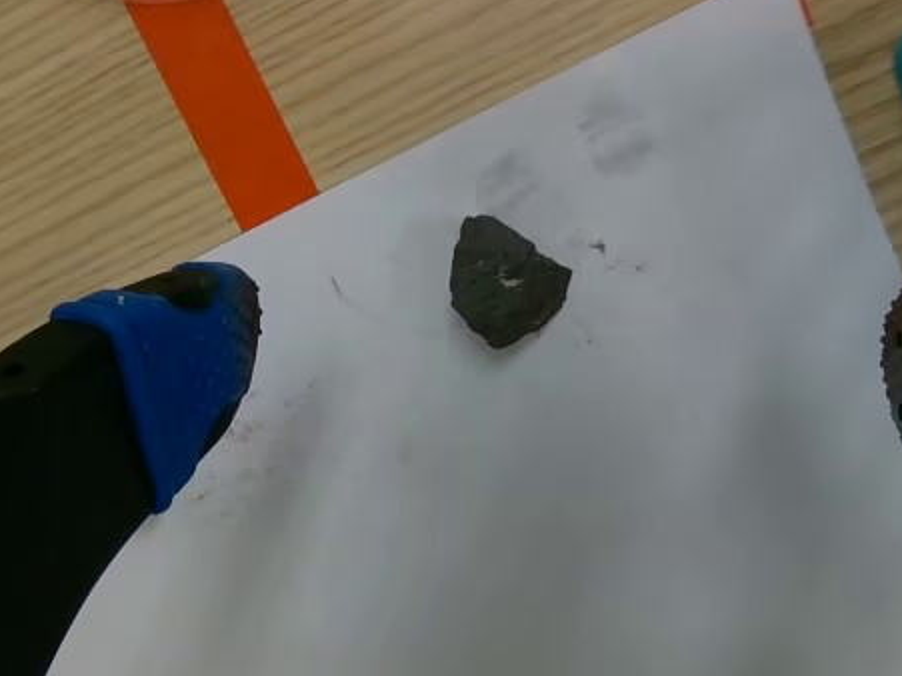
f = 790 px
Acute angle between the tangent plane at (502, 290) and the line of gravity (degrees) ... 80°
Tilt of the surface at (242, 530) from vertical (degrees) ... 90°
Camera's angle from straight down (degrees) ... 13°
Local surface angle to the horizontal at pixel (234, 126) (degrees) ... 0°
